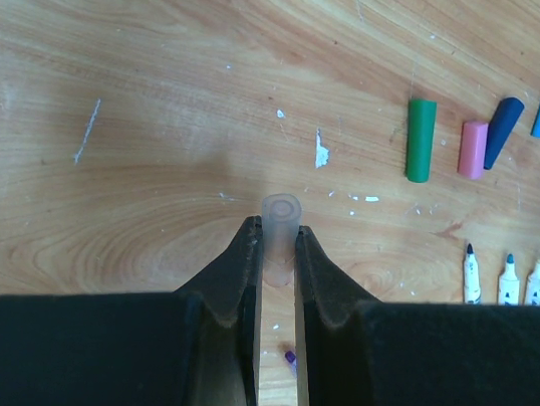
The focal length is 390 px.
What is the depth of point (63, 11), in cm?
11.4
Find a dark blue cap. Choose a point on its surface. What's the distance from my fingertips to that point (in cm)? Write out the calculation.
Where the fingertips would meet: pixel (280, 233), depth ≈ 14.9 cm
Dark blue cap: pixel (509, 111), depth ≈ 22.0 cm
Forward = object depth − fingertip depth = 22.0 − 14.9 = 7.1 cm
Right of the fingertips ≈ 12.9 cm
Down from the fingertips ≈ -6.0 cm
Total distance = √(forward² + right² + down²) = √(7.1² + 12.9² + (-6.0)²) = 15.9 cm
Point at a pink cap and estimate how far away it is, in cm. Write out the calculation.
Pixel: (475, 131)
Opposite edges: (469, 178), (475, 122)
Apparent size = √((475 − 469)² + (178 − 122)²) = 56 px
True size ≈ 3.1 cm
Distance = focal length × true size ÷ apparent size = 390 × 3.1 ÷ 56 = 21.6 cm
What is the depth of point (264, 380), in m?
0.197
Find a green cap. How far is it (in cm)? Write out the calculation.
Pixel: (422, 111)
Opposite edges: (418, 182), (423, 100)
Apparent size = √((423 − 418)² + (182 − 100)²) = 82 px
True size ≈ 4.1 cm
Distance = focal length × true size ÷ apparent size = 390 × 4.1 ÷ 82 = 19.5 cm
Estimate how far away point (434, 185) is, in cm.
21.9
